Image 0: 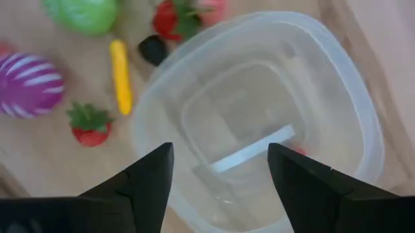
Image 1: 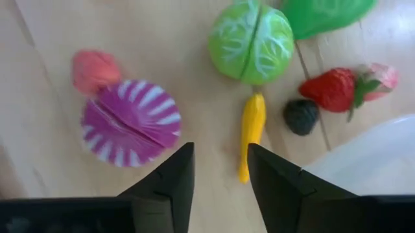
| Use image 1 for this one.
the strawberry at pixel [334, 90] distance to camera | 14 cm |
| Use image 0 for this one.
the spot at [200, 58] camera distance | 19 cm |
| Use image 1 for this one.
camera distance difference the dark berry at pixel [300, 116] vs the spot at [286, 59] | 3 cm |
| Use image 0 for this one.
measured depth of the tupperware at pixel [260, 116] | 21 cm |
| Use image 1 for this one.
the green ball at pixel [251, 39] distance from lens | 11 cm |
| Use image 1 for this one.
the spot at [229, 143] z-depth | 16 cm |
